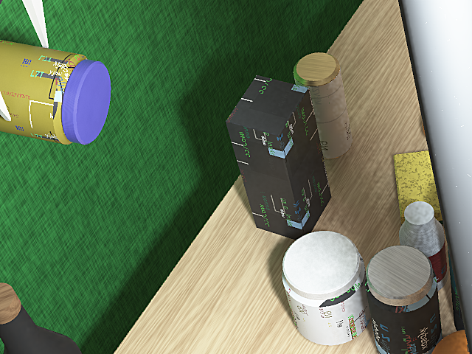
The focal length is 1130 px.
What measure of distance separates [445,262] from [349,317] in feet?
0.409

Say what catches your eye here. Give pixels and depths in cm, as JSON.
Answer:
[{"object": "jar", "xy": [403, 301], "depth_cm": 105.1}, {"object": "box", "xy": [279, 156], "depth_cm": 117.5}]

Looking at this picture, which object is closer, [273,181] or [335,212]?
[273,181]

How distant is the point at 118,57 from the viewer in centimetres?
148.8

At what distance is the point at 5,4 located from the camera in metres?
1.273

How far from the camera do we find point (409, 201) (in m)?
1.264

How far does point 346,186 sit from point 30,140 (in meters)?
0.389

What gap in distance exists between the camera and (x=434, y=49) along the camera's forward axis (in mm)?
511

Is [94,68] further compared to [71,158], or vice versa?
[71,158]

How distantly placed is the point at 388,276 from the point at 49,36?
1.761ft

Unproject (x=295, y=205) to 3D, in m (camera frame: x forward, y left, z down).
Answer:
(1.233, -0.065, 0.031)

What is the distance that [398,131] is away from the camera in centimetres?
136.6

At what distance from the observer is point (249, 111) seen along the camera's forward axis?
117.6 cm

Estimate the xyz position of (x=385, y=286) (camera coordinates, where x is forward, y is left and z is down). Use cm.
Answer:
(105.9, -14.0, 10.3)

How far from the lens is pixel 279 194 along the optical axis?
123.2 cm

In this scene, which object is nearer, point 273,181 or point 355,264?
point 355,264

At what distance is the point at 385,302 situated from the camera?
1060 millimetres

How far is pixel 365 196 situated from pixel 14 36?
17.54 inches
